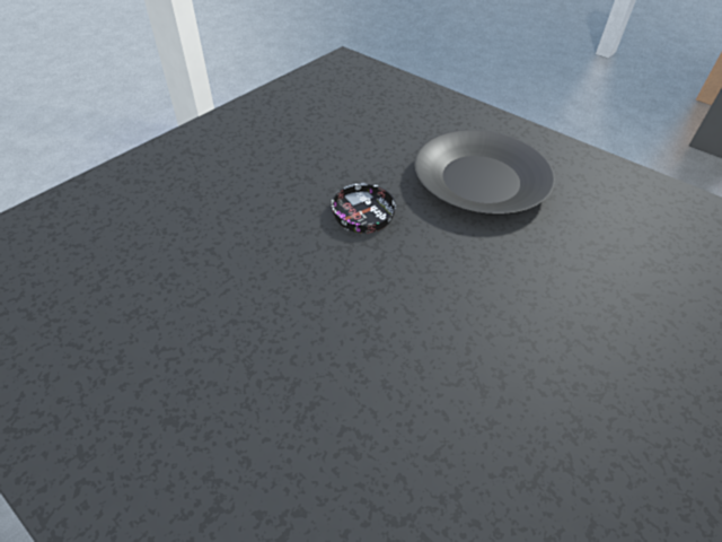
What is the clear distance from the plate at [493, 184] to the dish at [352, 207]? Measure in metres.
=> Around 0.040 m
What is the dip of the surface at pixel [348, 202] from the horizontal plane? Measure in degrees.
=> Around 1°
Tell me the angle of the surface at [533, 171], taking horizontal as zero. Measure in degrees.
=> Around 26°
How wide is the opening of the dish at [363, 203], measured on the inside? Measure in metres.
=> Around 0.071 m
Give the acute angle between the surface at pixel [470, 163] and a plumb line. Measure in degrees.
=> Around 90°
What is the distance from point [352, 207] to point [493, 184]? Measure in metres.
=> Around 0.181 m
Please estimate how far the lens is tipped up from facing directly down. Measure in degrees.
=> Around 43°
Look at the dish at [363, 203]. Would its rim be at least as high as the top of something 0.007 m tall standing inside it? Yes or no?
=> Yes
